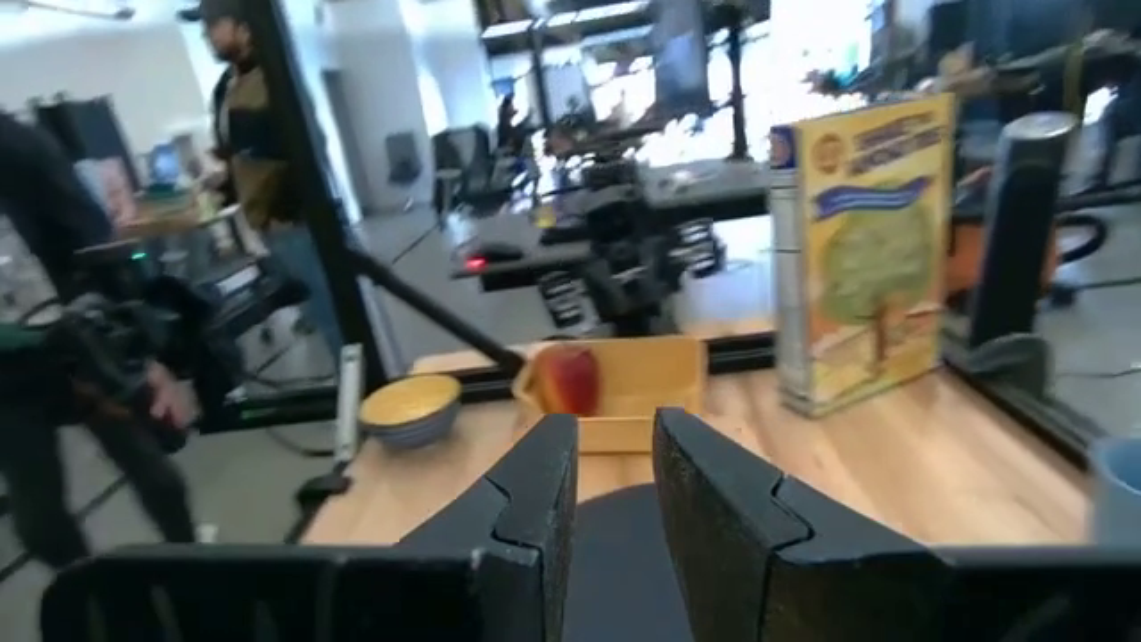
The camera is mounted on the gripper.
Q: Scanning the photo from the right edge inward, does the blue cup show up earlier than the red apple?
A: yes
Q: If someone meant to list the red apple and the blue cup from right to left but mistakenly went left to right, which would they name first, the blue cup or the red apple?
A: the red apple
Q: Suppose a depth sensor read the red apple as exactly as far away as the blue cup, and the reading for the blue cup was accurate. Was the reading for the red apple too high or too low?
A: too low
